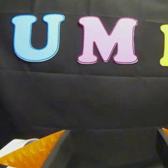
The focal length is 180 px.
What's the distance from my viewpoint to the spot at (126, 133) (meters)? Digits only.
1.055
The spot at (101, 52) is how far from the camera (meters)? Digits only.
0.981
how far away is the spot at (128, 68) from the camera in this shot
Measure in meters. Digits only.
0.989
